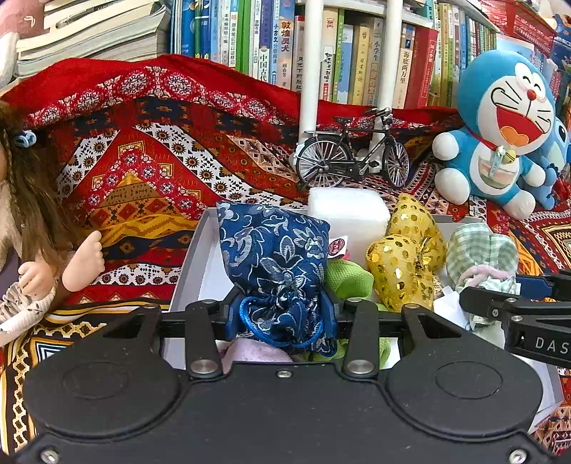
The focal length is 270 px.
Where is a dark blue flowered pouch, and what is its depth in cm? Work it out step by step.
Pixel: (275, 257)
Edges: (272, 206), (282, 348)
Span in pixels = √((282 − 272)² + (348 − 206)²) = 142 px
True span ≈ 7.1 cm
Depth = focal length × true span ÷ span in pixels = 270 × 7.1 ÷ 142 = 13.5 cm
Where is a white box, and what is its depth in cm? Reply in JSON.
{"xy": [193, 264], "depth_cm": 19.8}
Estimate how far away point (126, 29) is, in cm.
17.2
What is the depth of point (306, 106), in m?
0.290
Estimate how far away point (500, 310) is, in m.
0.122
